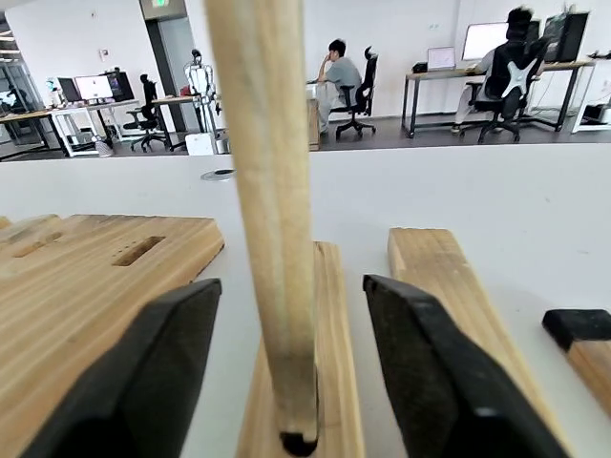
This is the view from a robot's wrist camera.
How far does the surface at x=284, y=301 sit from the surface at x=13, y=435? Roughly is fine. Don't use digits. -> Eleven centimetres
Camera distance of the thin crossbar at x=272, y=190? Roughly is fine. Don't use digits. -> Five centimetres
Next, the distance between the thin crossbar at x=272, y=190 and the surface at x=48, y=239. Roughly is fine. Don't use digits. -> Twenty-five centimetres
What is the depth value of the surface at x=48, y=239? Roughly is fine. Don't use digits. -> Twenty-two centimetres
